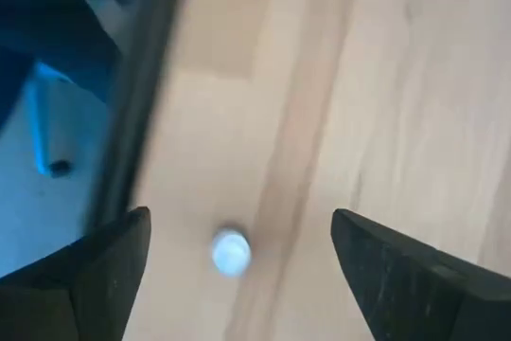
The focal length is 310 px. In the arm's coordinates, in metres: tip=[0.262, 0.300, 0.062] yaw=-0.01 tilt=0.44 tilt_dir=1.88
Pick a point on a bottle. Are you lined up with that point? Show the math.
Bottle: pixel (231, 251)
Where the gripper would land: (246, 210)
Offset right in the image ≈ -0.008 m
Offset up in the image ≈ -0.020 m
Image right, in the arm's axes = (cos(yaw), sin(yaw)) = (cos(-0.01), sin(-0.01)) = (1.000, -0.010)
Image up, in the arm's axes = (-sin(yaw), cos(yaw)) = (0.010, 1.000)
Move = offset right * image right + offset up * image up = -0.008 * (1.000, -0.010) + (-0.020) * (0.010, 1.000) = (-0.008, -0.020) m
New position = tip + move = (0.262, 0.300) + (-0.008, -0.020) = (0.254, 0.280) m
Distance to move = sqrt((-0.008)^2 + (-0.020)^2) = 0.022 m
Lined up (within 0.02 m)? 0.022 >= 0.02, so no
